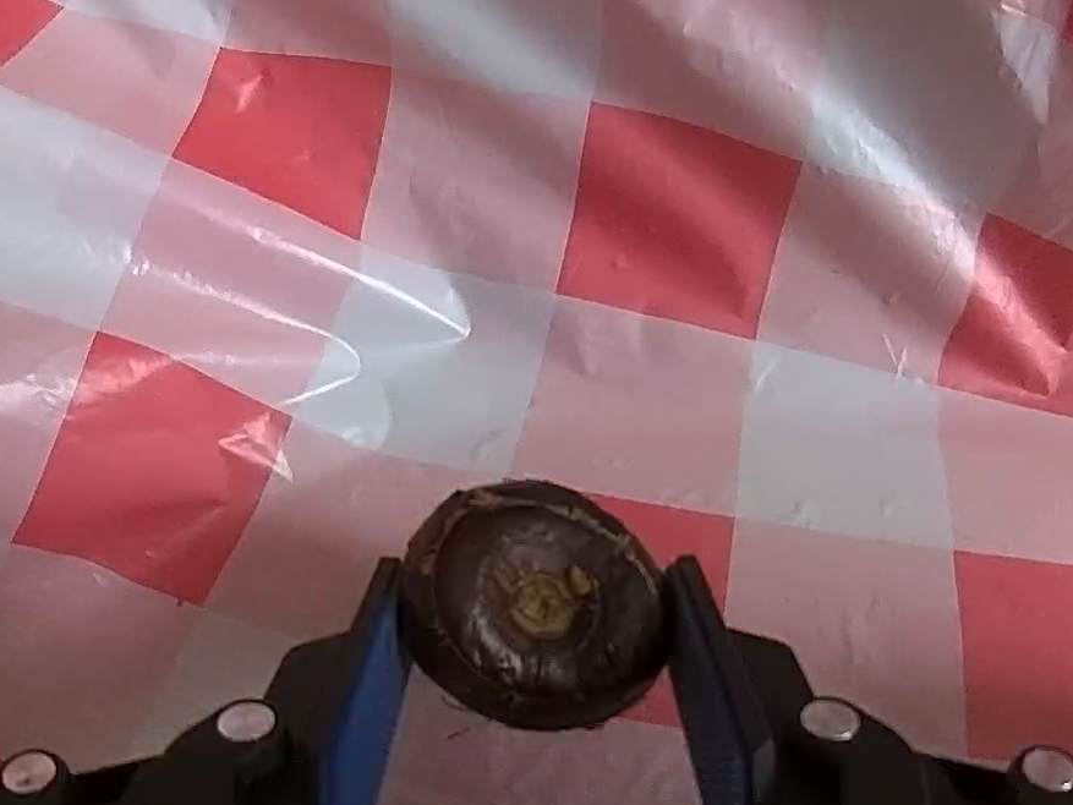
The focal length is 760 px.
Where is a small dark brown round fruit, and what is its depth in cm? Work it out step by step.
Pixel: (529, 596)
Edge pixels: (521, 482), (539, 729)
Size in pixels = sqrt((539 - 521)^2 + (729 - 482)^2) = 248 px
Actual size: about 3.7 cm
Depth = focal length * actual size / size in pixels = 760 * 3.7 / 248 = 11.3 cm
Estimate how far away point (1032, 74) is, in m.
0.142
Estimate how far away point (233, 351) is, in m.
0.172
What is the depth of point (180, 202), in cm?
17.0
